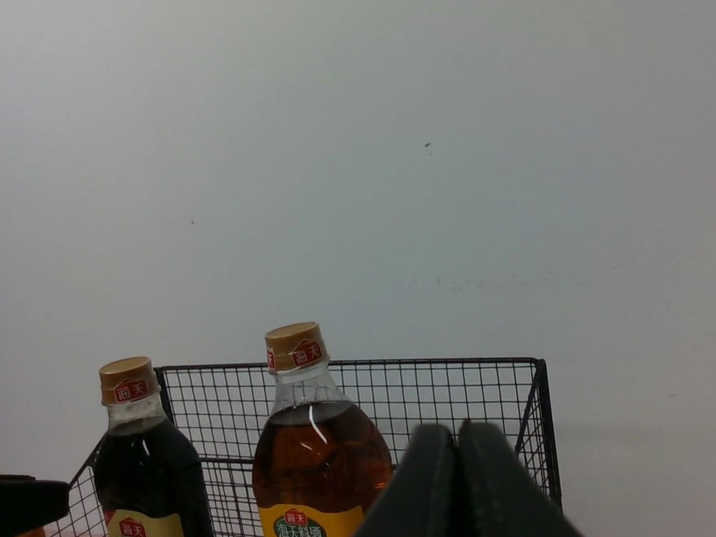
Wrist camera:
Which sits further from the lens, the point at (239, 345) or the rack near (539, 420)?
point at (239, 345)
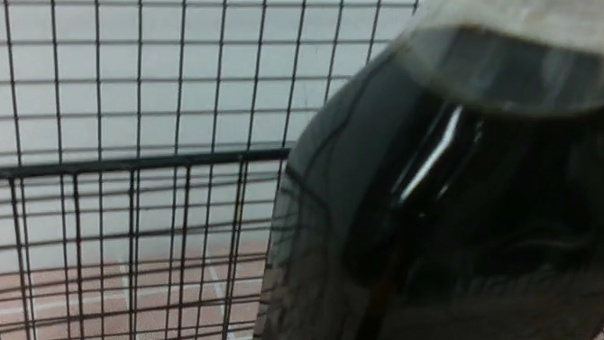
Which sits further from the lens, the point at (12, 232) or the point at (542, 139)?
point at (12, 232)
